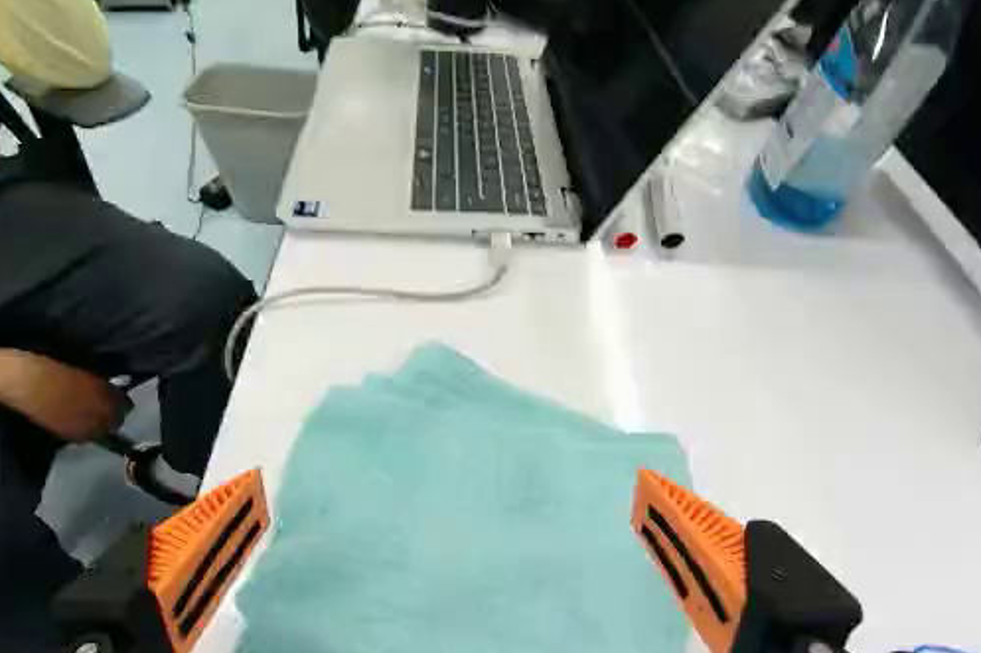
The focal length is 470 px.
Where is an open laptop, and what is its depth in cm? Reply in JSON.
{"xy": [435, 131], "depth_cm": 41.0}
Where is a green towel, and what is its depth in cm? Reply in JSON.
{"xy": [454, 618], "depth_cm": 17.9}
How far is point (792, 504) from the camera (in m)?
0.25
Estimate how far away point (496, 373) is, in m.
0.28
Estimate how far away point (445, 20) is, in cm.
53.8
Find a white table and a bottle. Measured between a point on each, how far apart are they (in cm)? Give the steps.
White table: pixel (780, 381), depth ~ 29.3 cm
Bottle: pixel (869, 83), depth ~ 30.2 cm
Offset in the image plane ~ 20.8 cm
Depth offset = 30.2 - 29.3 = 0.9 cm
Distance = sqrt(offset in the image plane**2 + depth offset**2) = sqrt(20.8**2 + 0.9**2) = 20.8 cm
